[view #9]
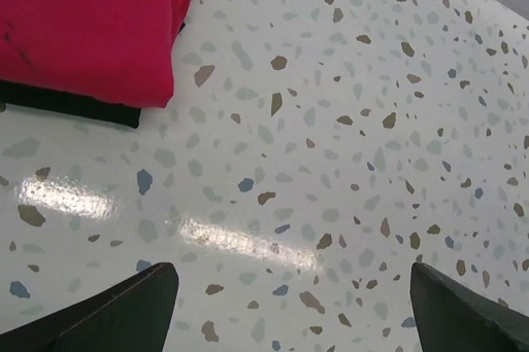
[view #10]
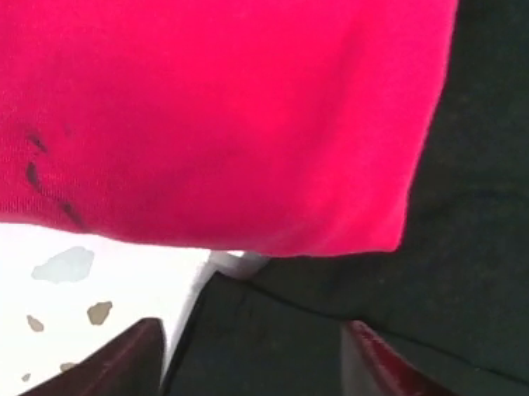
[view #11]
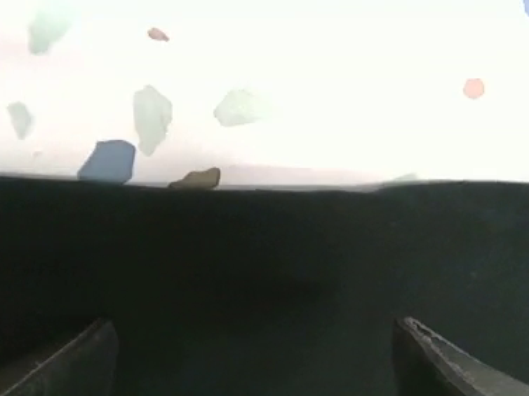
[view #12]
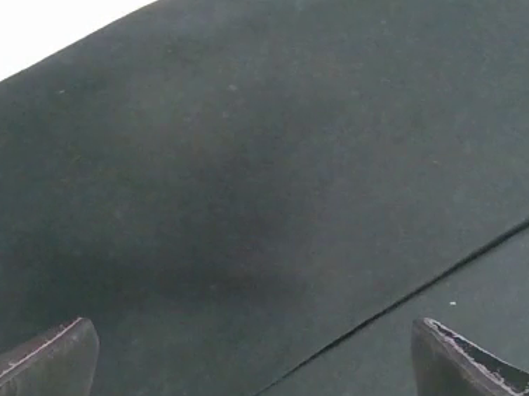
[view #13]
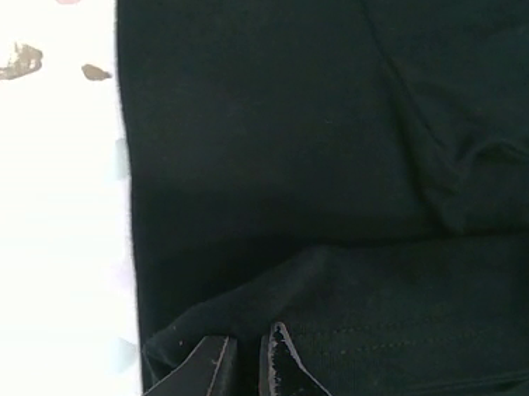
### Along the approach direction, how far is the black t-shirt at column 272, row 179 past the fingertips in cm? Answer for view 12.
6.1

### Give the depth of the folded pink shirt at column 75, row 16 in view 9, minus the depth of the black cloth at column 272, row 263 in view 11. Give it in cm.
11.3

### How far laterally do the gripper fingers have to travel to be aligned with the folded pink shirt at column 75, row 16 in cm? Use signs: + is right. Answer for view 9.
-15.7

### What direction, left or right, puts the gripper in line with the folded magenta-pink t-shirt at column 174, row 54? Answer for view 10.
left

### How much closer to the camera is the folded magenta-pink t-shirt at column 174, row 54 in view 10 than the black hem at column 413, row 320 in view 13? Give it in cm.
4.8

